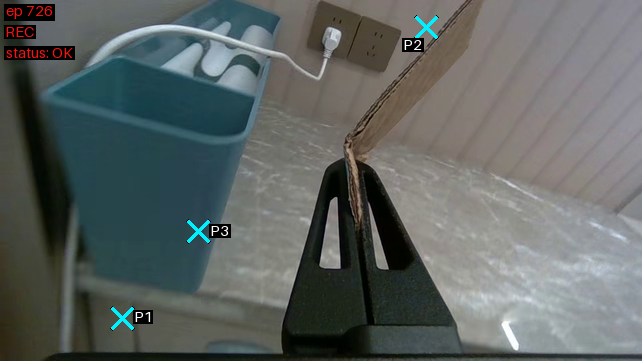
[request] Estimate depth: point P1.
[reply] About 383 mm.
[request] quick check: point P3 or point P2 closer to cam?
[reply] Point P3.
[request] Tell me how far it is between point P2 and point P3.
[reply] About 595 mm.
